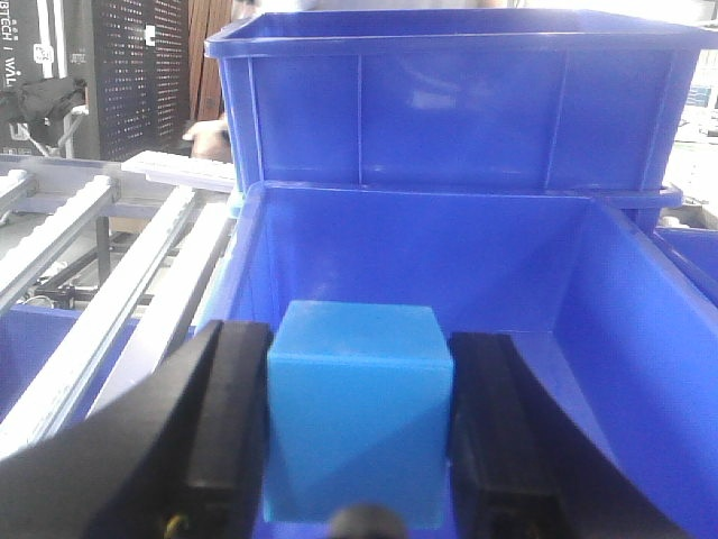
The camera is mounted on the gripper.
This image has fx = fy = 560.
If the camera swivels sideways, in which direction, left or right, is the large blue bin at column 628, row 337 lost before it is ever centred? Left
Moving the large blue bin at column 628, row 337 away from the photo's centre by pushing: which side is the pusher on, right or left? Left
